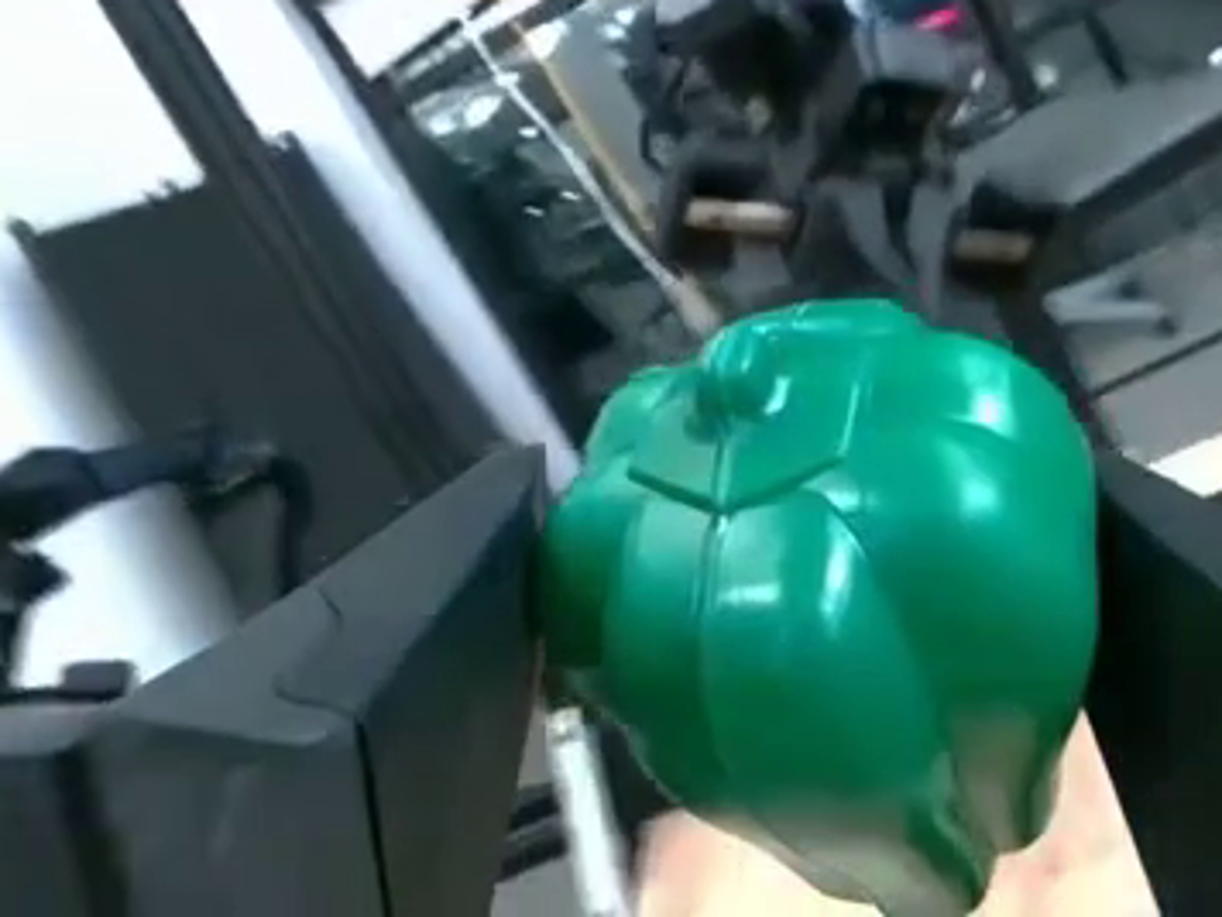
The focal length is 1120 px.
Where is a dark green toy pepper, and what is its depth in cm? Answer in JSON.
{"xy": [815, 575], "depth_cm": 8.2}
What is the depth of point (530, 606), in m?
0.094
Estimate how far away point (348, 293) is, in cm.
74.1
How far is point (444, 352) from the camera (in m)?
3.662
